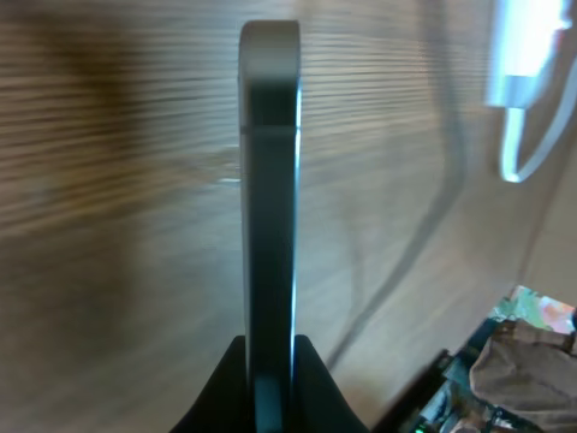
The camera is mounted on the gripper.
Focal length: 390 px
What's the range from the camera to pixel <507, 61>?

Approximately 29.1 cm.

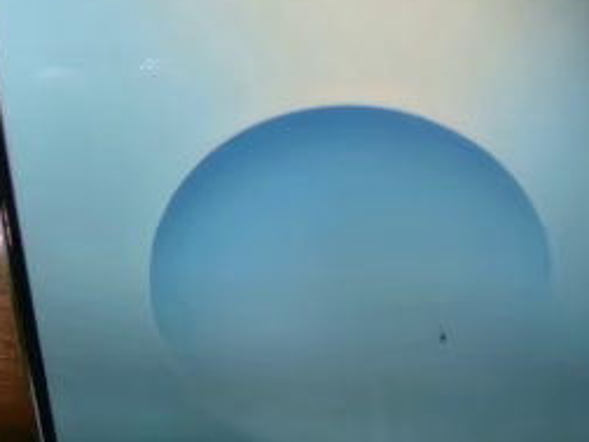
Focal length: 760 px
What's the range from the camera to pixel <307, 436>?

Approximately 9.1 cm.

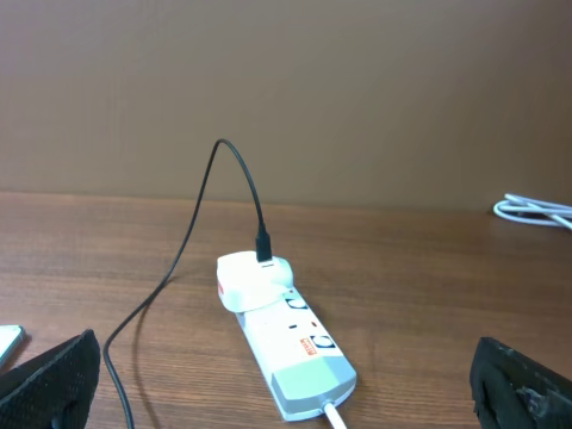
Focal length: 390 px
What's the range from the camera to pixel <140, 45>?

Approximately 54.8 cm.

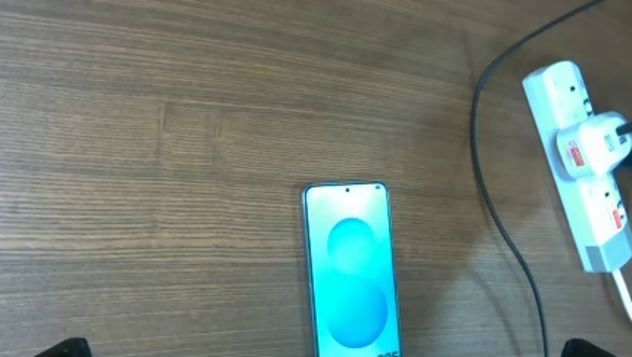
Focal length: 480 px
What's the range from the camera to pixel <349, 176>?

Approximately 36.6 cm.

